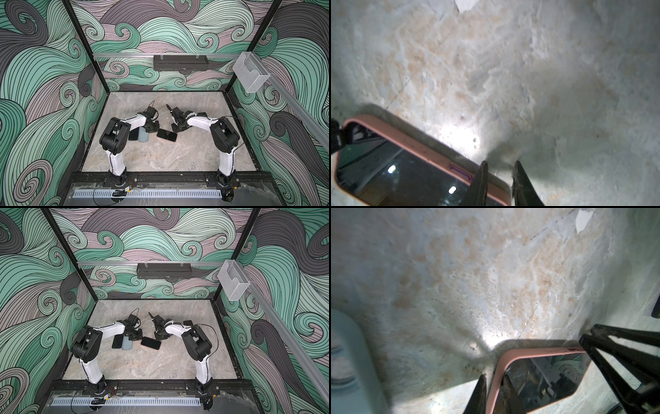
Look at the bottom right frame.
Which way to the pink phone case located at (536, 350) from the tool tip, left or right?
right

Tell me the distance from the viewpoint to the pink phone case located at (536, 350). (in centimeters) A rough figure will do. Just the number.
11

